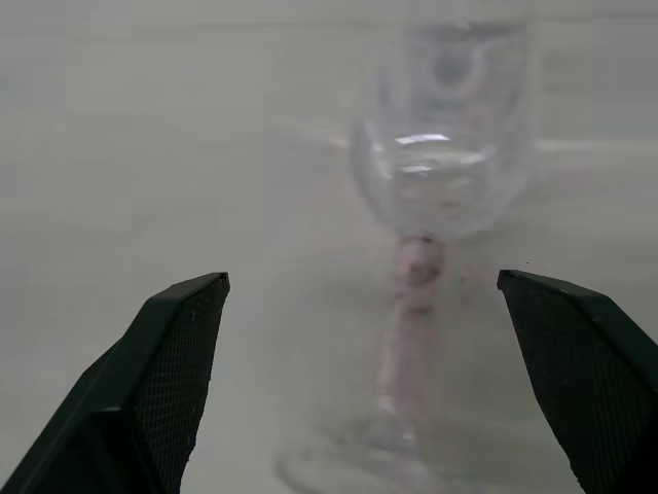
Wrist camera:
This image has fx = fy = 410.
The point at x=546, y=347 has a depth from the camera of 3.2 inches.
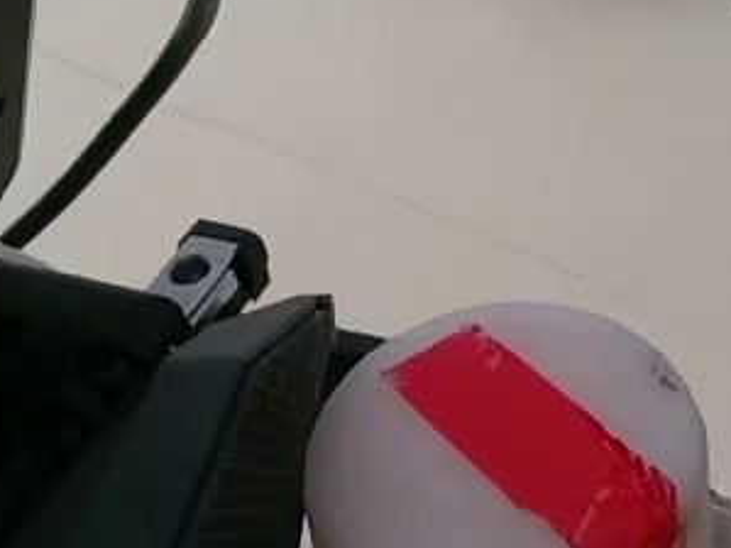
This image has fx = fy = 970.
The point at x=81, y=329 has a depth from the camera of 5.1 inches.
